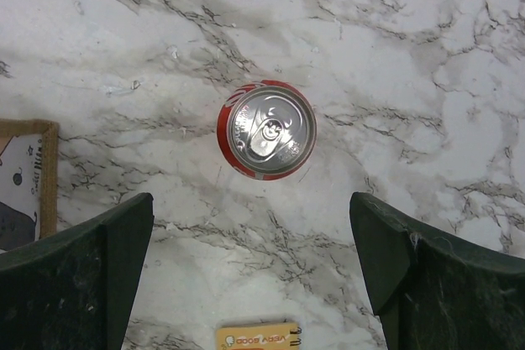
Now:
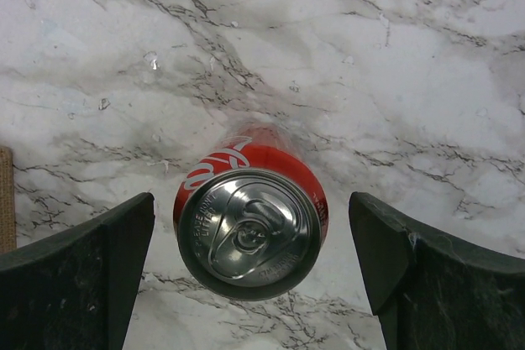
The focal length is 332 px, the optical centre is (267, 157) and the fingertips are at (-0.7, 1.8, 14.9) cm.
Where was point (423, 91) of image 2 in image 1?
[368, 70]
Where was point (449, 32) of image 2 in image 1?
[381, 30]
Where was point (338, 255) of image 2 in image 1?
[318, 197]
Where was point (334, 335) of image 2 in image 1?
[321, 265]
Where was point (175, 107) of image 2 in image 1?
[190, 86]
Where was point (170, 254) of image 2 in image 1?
[187, 205]
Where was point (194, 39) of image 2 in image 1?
[204, 36]
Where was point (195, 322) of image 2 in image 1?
[208, 264]
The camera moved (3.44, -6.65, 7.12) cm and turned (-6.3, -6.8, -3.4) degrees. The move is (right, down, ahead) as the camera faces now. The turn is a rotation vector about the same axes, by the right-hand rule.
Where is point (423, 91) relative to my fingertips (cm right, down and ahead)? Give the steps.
Same point in image 1: (368, 70)
Lens distortion: small
With the camera's turn undone = (368, 70) rotated by (6.3, 6.8, 3.4) degrees = (424, 32)
Shift in y = 32 - 91 = -59 px
Pixels from centre = 32 - 157 = -125 px
Depth = (focal length * move down - pixels from centre * move ahead) / shift = (332 * (-6.65) - (-125) * 7.12) / (-59) = (-2207.8 - (-890)) / (-59) = -1317.8 / (-59) = 22.3 cm
Right of the camera ~ 10.7 cm
Down from the camera ~ -4.5 cm
From the fingertips = (right, down, depth) - fingertips = (10.7, -4.5, 22.3) - (-0.7, 1.8, 14.9) = (11.4, -6.3, 7.4) cm
Between the fingers? no
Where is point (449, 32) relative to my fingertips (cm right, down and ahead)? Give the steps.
Same point in image 1: (381, 30)
Lens distortion: small
With the camera's turn undone = (381, 30) rotated by (6.3, 6.8, 3.4) degrees = (444, -13)
Shift in y = -13 - 32 = -45 px
Pixels from centre = -13 - 157 = -170 px
Depth = (focal length * move down - pixels from centre * move ahead) / shift = (332 * (-6.65) - (-170) * 7.12) / (-45) = (-2207.8 - (-1210.4)) / (-45) = -997.4 / (-45) = 22.2 cm
Right of the camera ~ 12.4 cm
Down from the camera ~ -8.5 cm
From the fingertips = (right, down, depth) - fingertips = (12.4, -8.5, 22.2) - (-0.7, 1.8, 14.9) = (13.1, -10.3, 7.3) cm
Between the fingers? no
